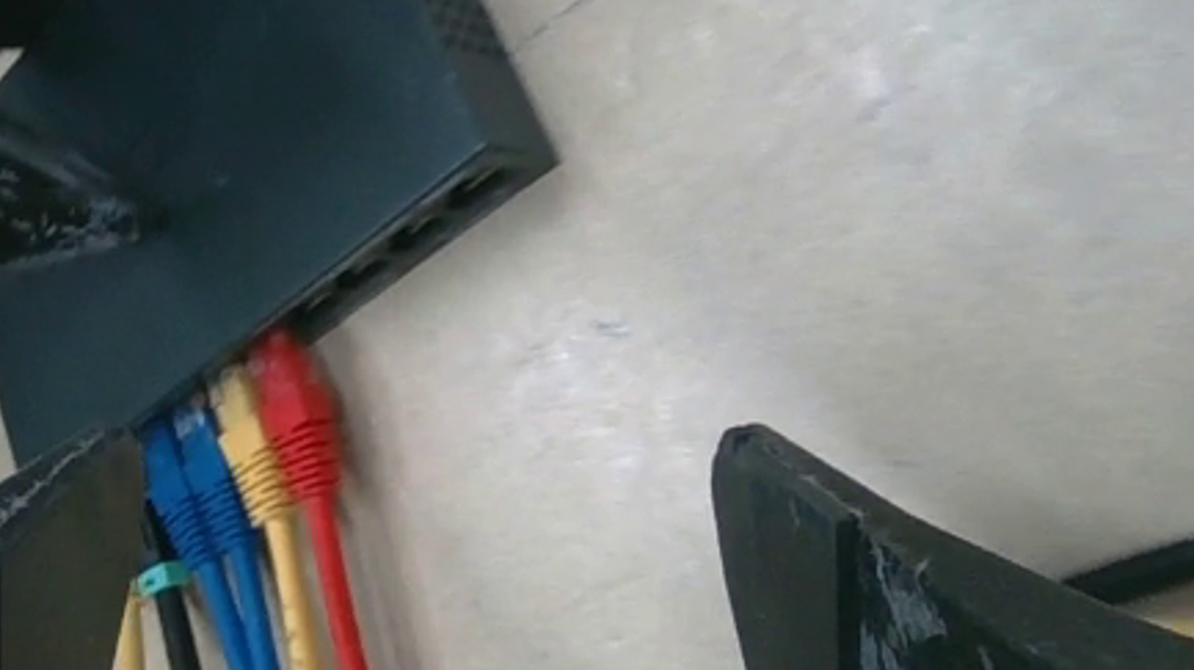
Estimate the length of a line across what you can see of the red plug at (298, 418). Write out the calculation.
Actual size ≈ 3.6 cm
Opposite edges: (279, 331), (317, 500)
Size in the image = sqrt((317 - 279)^2 + (500 - 331)^2) = 173 px
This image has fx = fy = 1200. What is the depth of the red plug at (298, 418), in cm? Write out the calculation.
Depth = focal length * actual size / size in the image = 1200 * 3.6 / 173 = 25.0 cm
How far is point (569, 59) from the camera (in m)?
0.22
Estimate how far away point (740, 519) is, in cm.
13.9
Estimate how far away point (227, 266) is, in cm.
24.9
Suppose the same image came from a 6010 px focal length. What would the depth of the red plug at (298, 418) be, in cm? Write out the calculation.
Depth = focal length * actual size / size in the image = 6010 * 3.6 / 173 = 125.1 cm
